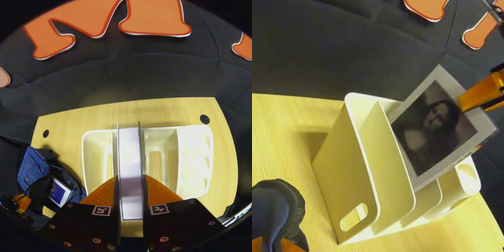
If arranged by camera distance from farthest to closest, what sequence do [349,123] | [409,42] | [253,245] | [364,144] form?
[409,42] > [364,144] > [349,123] > [253,245]

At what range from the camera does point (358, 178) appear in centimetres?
37.9

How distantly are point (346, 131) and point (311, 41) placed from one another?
25.3 cm

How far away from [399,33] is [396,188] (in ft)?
1.362

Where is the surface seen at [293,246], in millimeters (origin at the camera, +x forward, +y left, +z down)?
(115, 41, 76)

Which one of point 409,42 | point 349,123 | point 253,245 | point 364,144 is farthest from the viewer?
point 409,42

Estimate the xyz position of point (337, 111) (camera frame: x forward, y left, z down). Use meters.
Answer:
(0.697, 0.117, -0.048)

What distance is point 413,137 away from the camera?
46.3 centimetres

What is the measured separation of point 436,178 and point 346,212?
172 millimetres

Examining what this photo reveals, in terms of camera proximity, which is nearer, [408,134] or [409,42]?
[408,134]

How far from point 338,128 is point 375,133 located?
8.3 cm

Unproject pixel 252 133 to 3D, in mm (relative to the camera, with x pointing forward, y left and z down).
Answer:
(473, 268, 18)

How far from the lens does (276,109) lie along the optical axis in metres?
0.574

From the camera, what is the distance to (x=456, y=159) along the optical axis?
15.61 inches

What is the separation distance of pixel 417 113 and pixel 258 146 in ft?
1.087

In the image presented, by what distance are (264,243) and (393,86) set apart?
2.348 ft

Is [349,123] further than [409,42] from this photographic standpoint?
No

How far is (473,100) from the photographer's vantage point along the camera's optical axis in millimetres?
390

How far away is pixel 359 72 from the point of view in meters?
0.659

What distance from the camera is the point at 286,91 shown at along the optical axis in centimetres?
60.6

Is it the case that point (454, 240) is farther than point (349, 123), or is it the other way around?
point (454, 240)

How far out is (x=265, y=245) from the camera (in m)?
0.108

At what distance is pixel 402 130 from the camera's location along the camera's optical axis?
0.483 metres
